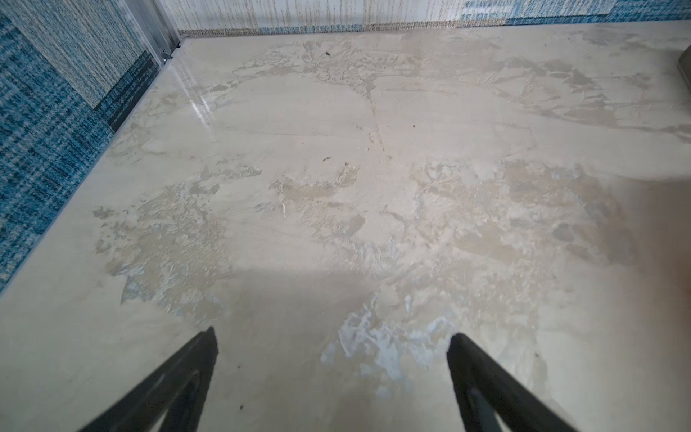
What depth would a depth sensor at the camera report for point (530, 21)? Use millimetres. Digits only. 342
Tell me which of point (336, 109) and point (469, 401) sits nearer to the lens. point (469, 401)
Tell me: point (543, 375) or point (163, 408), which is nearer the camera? point (163, 408)
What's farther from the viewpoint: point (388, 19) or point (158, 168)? point (388, 19)
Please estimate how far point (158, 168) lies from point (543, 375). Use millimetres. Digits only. 309
